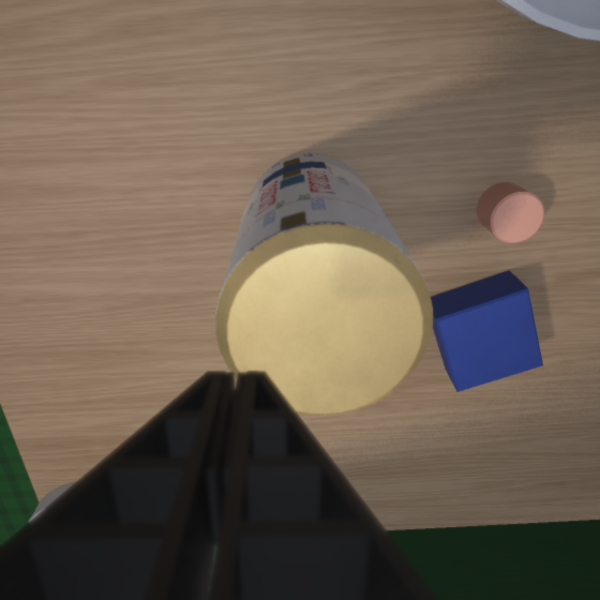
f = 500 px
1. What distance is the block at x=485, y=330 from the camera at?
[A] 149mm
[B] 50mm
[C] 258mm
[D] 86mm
[C]
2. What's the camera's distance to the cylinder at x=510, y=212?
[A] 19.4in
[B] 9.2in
[B]
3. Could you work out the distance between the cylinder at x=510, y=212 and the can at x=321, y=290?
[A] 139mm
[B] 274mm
[A]
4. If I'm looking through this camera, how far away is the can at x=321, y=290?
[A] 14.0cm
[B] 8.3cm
[A]
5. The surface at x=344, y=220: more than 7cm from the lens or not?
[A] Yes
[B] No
[A]
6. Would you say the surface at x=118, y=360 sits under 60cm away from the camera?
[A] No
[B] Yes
[B]
